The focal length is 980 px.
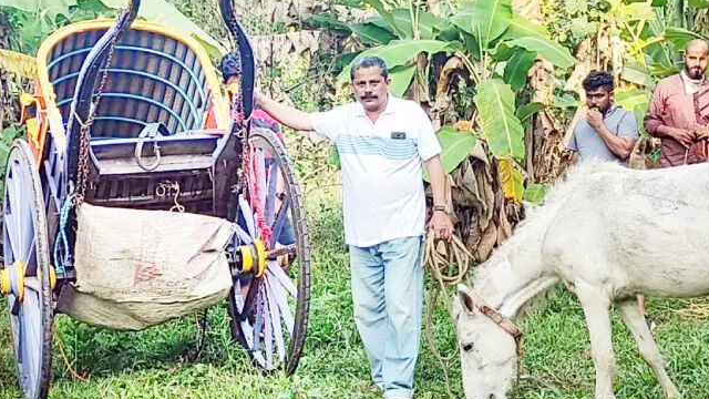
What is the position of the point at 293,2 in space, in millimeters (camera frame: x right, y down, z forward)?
(-671, -2146, 10717)

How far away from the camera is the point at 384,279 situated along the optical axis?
16.9ft

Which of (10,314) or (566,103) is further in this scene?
(566,103)

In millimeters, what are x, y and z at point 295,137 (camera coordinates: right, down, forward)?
(-667, -692, 11069)

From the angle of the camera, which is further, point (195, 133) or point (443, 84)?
point (443, 84)

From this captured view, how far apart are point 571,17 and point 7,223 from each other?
4555mm

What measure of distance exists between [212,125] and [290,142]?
17.2 feet

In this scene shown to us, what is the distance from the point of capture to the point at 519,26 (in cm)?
720

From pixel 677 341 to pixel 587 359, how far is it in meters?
0.72

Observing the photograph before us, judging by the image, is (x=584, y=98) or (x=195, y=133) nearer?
(x=195, y=133)

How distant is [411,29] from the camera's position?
7.86 metres

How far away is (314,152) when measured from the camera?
36.2 ft

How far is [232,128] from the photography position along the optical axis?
523 centimetres

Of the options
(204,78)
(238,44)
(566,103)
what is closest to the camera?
(238,44)

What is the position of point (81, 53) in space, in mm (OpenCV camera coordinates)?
(-1609, -859, 5807)

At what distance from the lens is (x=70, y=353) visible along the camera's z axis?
6234mm

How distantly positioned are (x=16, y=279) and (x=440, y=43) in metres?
3.40

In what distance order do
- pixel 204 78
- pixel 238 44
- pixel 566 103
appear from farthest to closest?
1. pixel 566 103
2. pixel 204 78
3. pixel 238 44

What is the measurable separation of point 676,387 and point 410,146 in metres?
1.91

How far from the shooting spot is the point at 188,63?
616 cm

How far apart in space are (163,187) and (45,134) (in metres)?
0.67

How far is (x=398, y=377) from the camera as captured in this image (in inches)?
199

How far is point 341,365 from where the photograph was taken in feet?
19.6
